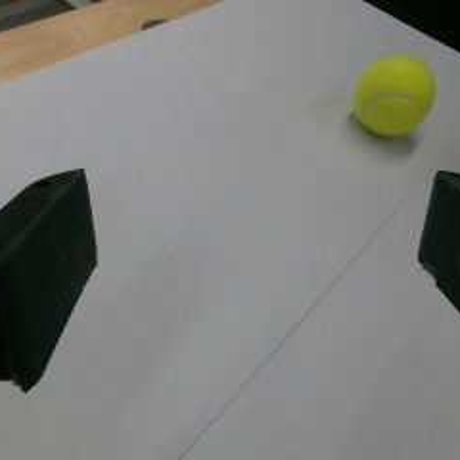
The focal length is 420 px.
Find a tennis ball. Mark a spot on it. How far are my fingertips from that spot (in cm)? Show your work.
Where the fingertips would meet: at (250, 211), depth ~ 10.8 cm
Tennis ball: at (395, 92), depth ~ 33.3 cm
Forward = object depth - fingertip depth = 33.3 - 10.8 = 22.5 cm
Right of the fingertips ~ 12.7 cm
Down from the fingertips ~ -10.6 cm
Straight-line distance = sqrt(forward**2 + right**2 + down**2) = sqrt(22.5**2 + 12.7**2 + (-10.6)**2) = 27.9 cm
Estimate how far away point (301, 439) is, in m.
0.212
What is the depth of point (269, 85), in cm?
39.7
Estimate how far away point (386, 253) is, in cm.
29.6
